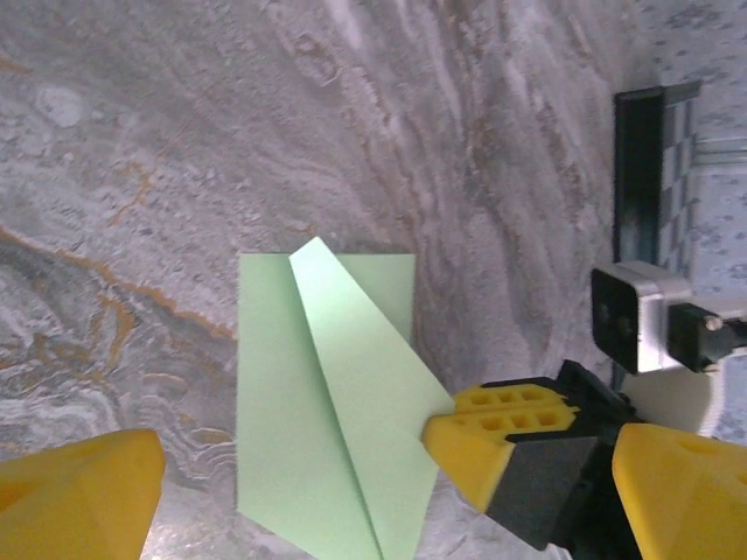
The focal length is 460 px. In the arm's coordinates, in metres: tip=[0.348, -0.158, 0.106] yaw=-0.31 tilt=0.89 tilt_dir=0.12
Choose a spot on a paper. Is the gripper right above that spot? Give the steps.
Paper: at (339, 397)
Going straight down, the gripper lands at: (182, 364)
Gap right in the image ≈ 0.061 m
Gap up in the image ≈ -0.026 m
Image right, in the arm's axes = (cos(yaw), sin(yaw)) = (cos(-0.31), sin(-0.31)) = (0.952, -0.305)
Image up, in the arm's axes = (-sin(yaw), cos(yaw)) = (0.305, 0.952)
Move = gap right × image right + gap up × image up = 0.061 × (0.952, -0.305) + (-0.026) × (0.305, 0.952) = (0.050, -0.043) m
Goal = tip + move = (0.348, -0.158) + (0.050, -0.043) = (0.398, -0.201) m
Distance to move = √(0.050² + (-0.043)²) = 0.066 m
Lined up (within 0.02 m)? 0.066 ≥ 0.02, so no
